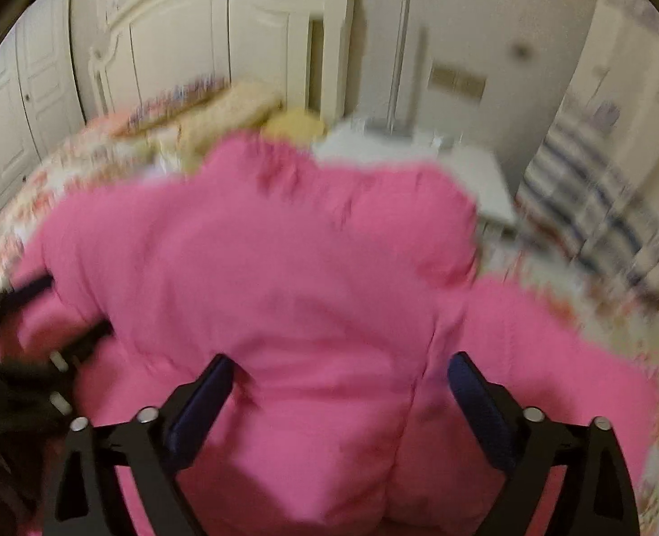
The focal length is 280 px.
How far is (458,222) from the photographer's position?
6.90 inches

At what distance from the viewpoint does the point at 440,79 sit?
0.674 metres

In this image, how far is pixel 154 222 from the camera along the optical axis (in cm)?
12.0

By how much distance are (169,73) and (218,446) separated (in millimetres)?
1392

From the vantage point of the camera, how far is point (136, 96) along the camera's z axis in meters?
0.973

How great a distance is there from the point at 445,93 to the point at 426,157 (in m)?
0.291

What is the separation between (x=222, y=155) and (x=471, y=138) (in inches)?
33.87

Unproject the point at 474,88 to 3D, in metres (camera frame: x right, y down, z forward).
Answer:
(0.445, -0.572, 0.650)

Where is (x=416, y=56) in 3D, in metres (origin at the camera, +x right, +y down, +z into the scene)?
(0.259, -0.662, 0.648)

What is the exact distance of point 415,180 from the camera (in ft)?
0.679

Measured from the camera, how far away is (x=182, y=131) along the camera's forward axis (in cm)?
61.4

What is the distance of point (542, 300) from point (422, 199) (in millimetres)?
157

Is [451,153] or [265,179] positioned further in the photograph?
[451,153]

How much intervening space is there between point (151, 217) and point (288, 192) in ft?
0.389

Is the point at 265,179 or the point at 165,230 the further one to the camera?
the point at 265,179

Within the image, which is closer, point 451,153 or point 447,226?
point 447,226

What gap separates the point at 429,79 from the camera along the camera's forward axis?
2.263 feet

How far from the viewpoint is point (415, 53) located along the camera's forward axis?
2.105ft

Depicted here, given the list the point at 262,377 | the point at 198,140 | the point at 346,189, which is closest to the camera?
the point at 262,377

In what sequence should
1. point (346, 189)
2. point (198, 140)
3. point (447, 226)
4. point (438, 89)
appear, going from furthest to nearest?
point (438, 89)
point (198, 140)
point (346, 189)
point (447, 226)

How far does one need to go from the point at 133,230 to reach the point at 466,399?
0.558 ft

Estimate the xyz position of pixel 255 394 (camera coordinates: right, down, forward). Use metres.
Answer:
(-0.031, 0.052, 0.104)

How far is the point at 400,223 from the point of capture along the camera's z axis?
0.598 ft
